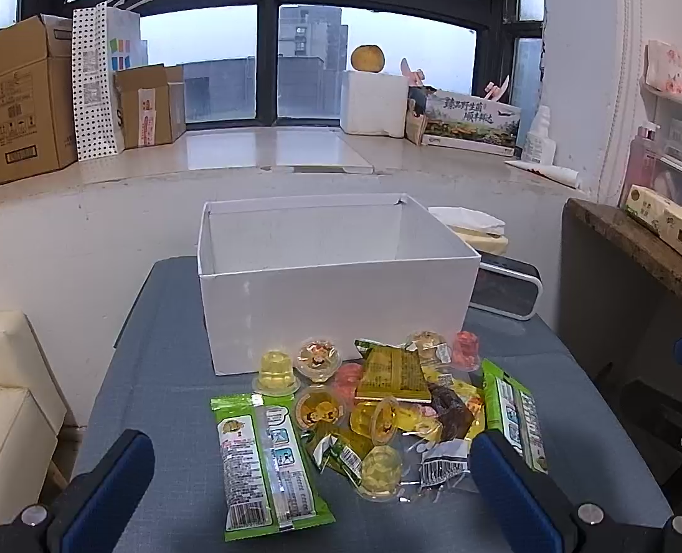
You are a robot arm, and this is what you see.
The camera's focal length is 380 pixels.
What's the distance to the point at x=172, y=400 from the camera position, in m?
0.334 m.

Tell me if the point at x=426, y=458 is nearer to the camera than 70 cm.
Yes.

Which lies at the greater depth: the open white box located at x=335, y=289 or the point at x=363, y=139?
The point at x=363, y=139.

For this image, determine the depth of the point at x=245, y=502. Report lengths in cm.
23.4 cm.

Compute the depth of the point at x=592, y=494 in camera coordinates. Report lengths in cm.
26.1 cm.

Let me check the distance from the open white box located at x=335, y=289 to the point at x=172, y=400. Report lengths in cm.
19.3 cm.

